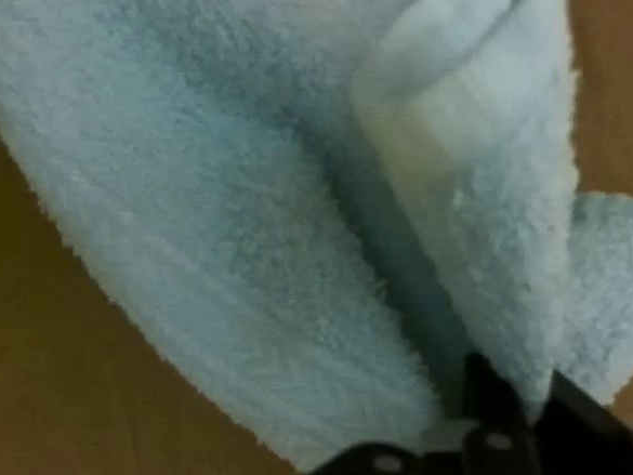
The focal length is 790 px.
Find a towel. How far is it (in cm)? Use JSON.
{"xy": [267, 67], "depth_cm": 16.6}
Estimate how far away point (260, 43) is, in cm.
16.5
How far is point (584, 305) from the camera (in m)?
0.17
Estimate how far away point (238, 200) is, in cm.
16.7
